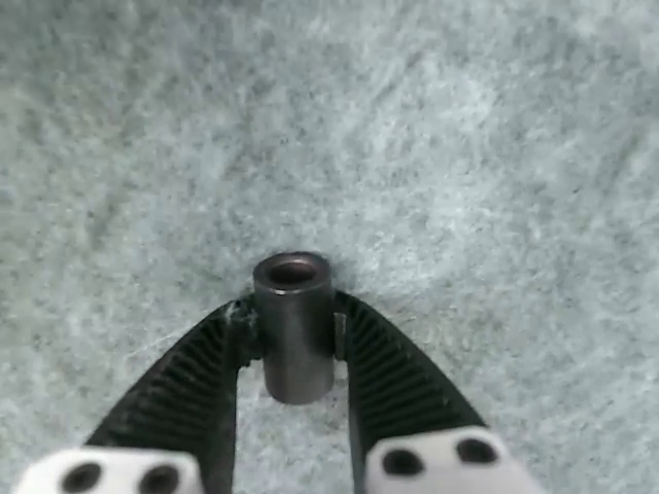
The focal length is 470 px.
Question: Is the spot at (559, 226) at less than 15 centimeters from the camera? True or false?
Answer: true

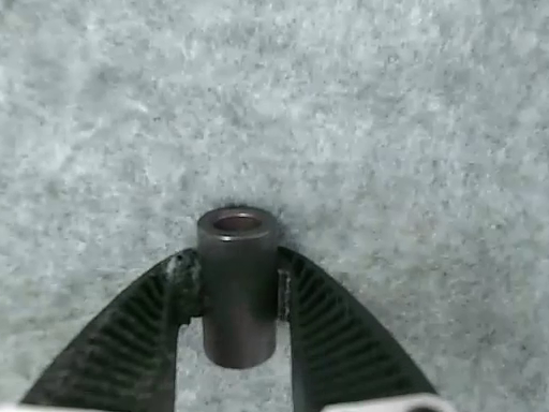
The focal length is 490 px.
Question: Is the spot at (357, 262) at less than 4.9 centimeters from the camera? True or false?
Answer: false

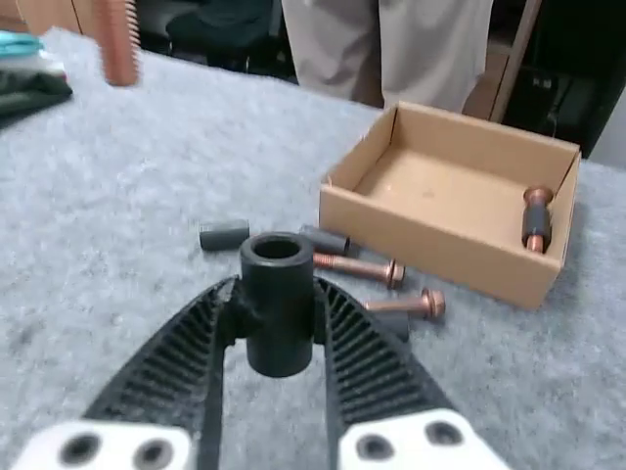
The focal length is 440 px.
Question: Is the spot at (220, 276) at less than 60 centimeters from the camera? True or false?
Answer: true

